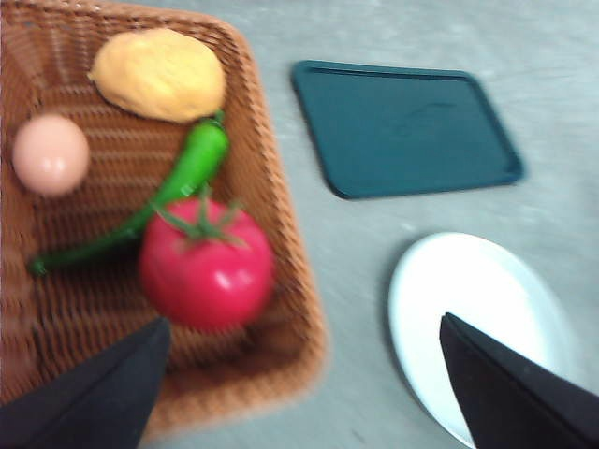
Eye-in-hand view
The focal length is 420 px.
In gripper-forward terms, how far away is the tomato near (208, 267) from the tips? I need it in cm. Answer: 10.8 centimeters
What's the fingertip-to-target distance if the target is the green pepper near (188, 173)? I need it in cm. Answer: 21.5 centimeters
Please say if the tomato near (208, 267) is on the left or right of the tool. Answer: left
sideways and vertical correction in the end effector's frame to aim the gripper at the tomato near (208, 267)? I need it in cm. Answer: left by 5.6 centimeters and down by 3.4 centimeters
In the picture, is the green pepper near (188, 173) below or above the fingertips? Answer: above
